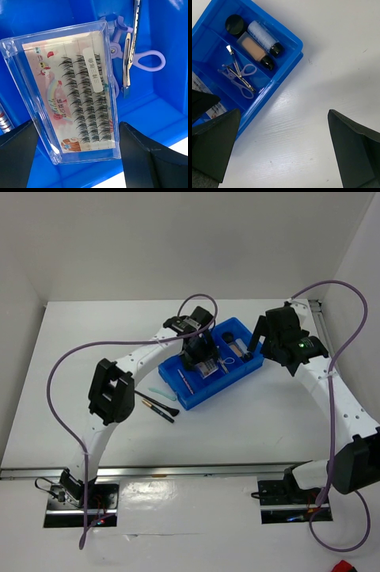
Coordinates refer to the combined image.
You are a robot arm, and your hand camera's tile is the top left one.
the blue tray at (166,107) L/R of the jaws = right
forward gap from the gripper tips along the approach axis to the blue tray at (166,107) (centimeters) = 6.2
